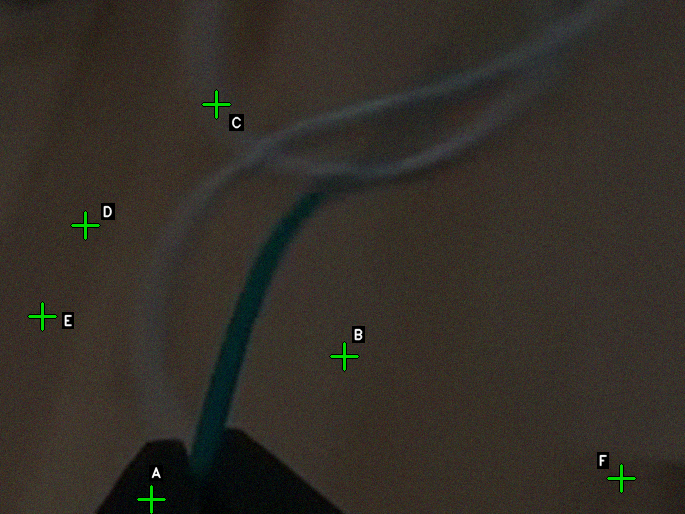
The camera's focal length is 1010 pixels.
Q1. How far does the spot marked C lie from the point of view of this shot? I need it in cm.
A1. Estimated at 36.2 centimeters.

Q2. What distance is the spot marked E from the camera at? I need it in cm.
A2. About 31.8 centimeters from the camera.

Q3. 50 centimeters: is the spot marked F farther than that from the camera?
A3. No

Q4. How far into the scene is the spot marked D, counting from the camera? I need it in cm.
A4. The depth is 33.8 centimeters.

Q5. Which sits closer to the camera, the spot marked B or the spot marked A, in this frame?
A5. The spot marked A is closer to the camera.

